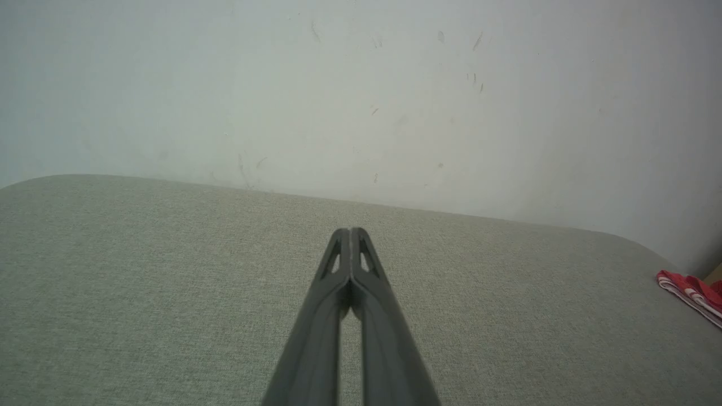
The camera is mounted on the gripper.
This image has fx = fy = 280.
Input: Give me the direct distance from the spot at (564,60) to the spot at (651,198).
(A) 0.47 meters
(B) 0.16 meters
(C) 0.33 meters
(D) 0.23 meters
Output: A
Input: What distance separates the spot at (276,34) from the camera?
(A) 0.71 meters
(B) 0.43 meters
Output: B
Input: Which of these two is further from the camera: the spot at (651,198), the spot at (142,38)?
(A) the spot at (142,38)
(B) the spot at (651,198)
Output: B
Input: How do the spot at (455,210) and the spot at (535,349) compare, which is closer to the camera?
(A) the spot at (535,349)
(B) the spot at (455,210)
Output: A
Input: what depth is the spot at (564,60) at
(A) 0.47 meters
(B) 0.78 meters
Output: A
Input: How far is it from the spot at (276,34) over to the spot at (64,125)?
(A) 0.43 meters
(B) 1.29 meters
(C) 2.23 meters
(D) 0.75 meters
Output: A
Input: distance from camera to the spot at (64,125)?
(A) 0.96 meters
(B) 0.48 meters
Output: B
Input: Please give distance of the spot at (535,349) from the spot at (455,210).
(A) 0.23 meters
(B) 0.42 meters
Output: B
